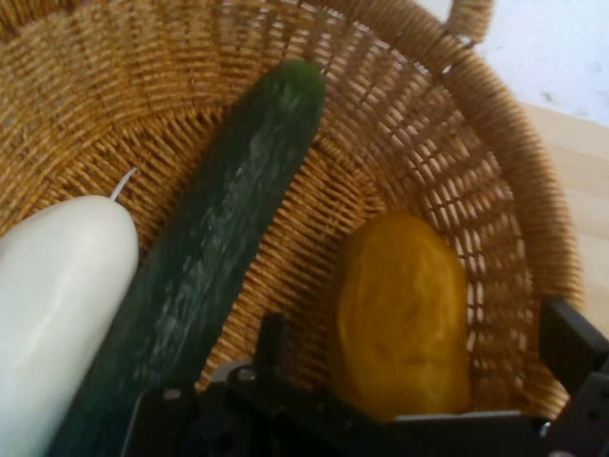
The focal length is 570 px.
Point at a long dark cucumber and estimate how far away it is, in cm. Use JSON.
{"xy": [164, 333], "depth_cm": 20.7}
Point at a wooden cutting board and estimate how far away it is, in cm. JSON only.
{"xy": [576, 142], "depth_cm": 33.0}
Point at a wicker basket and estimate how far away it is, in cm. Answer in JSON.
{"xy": [115, 86], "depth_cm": 27.4}
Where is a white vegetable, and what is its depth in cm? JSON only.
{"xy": [68, 261], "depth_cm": 20.7}
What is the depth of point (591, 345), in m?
0.146
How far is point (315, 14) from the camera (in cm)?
27.0
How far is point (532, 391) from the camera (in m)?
0.205
